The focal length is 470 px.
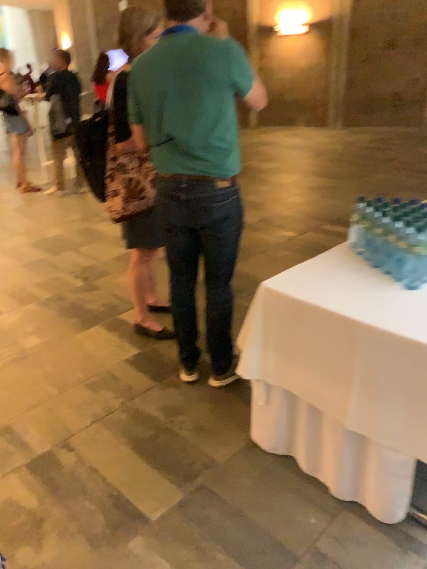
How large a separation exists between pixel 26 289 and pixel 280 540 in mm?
2558

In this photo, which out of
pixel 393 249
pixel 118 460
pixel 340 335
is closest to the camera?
pixel 340 335

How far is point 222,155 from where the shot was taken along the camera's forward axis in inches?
72.6

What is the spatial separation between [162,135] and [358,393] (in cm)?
130

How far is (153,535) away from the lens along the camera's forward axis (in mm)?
1593

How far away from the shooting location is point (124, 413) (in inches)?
85.4

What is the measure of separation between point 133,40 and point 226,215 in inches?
43.0

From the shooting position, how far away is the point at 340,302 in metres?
1.52

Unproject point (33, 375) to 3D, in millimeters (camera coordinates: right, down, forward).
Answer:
(-925, 503, 2443)

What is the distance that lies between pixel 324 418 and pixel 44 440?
1186mm

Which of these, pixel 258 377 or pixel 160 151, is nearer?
pixel 258 377

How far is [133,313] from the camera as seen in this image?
119 inches

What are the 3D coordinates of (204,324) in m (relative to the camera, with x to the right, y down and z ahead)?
(-0.04, 0.22, 2.26)

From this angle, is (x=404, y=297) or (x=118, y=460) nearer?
(x=404, y=297)

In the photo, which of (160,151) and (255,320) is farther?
(160,151)

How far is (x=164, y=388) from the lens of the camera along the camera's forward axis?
233 centimetres

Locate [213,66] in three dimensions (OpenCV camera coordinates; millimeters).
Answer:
(3, -765, 1712)

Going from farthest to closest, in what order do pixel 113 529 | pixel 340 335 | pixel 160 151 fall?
pixel 160 151 → pixel 113 529 → pixel 340 335

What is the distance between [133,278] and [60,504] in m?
1.92

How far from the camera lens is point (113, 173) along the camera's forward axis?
7.54ft

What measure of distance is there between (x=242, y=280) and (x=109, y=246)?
2.27 metres

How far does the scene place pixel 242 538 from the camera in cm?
158

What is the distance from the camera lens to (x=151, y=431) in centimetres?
206
